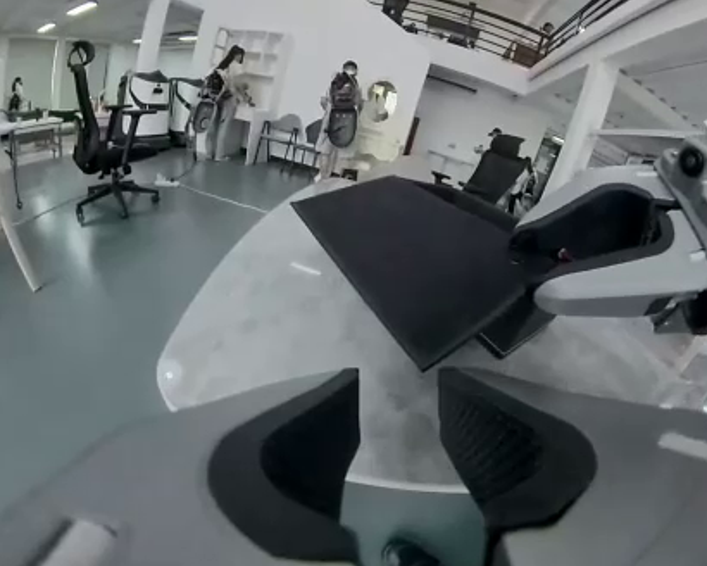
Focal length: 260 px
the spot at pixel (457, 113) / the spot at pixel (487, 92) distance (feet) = 2.6
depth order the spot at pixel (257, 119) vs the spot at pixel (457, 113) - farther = spot at pixel (457, 113)
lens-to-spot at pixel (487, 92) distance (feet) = 13.5
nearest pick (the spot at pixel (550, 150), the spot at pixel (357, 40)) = spot at pixel (357, 40)
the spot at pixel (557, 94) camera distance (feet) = 9.1
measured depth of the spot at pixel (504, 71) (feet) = 10.5
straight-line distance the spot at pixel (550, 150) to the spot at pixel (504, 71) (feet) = 8.8
